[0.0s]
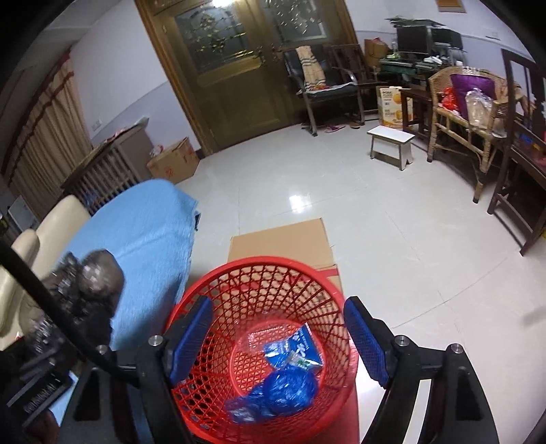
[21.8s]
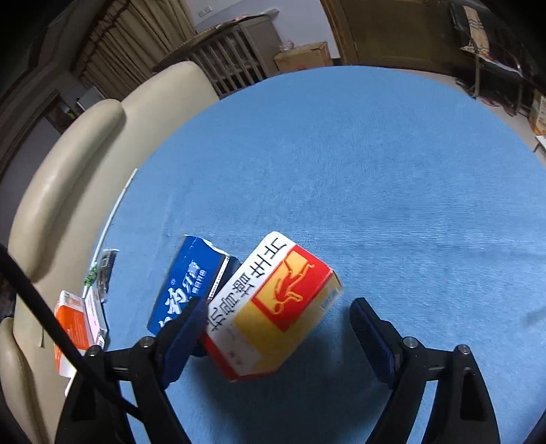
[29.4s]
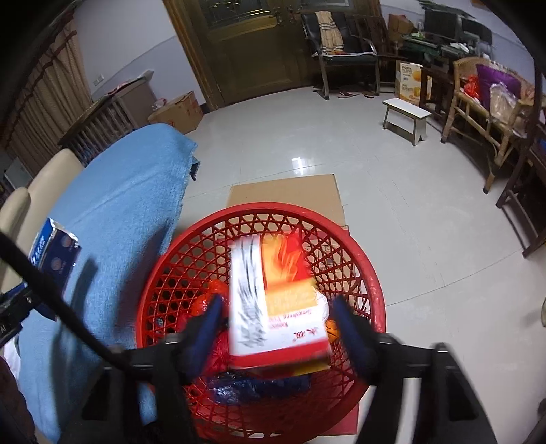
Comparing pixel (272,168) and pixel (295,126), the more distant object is pixel (295,126).
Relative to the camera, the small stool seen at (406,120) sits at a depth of 100.4 cm.
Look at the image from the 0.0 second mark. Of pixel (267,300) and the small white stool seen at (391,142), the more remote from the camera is the small white stool seen at (391,142).
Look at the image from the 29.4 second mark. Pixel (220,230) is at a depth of 24.4 cm.
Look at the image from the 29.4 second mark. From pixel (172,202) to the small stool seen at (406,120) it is 144.6 cm.
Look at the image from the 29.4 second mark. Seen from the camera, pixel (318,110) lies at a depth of 154.1 cm.
